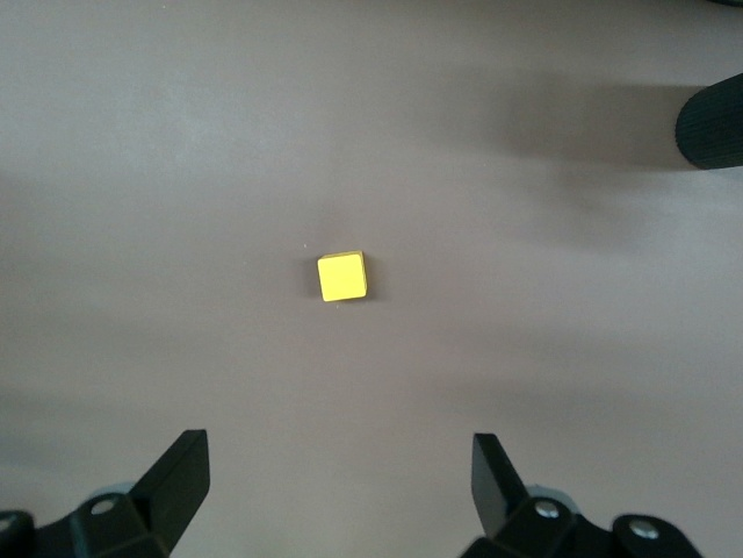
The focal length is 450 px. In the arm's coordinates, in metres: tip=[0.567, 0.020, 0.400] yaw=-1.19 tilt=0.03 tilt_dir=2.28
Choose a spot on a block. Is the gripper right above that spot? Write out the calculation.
Block: at (344, 278)
Spot straight below the gripper: (371, 288)
Error right in the picture: about -0.029 m
Error up in the picture: about 0.018 m
Picture right, in the arm's axes = (cos(yaw), sin(yaw)) = (cos(-1.19), sin(-1.19)) = (0.372, -0.928)
Picture up, in the arm's axes = (-sin(yaw), cos(yaw)) = (0.928, 0.372)
Move = error right * picture right + error up * picture up = -0.029 * (0.372, -0.928) + 0.018 * (0.928, 0.372) = (0.006, 0.034) m
Target = tip + move = (0.567, 0.020) + (0.006, 0.034) = (0.573, 0.054) m
Distance to move = sqrt(0.006^2 + 0.034^2) = 0.035 m
Lined up (within 0.02 m)? 0.035 >= 0.02, so no
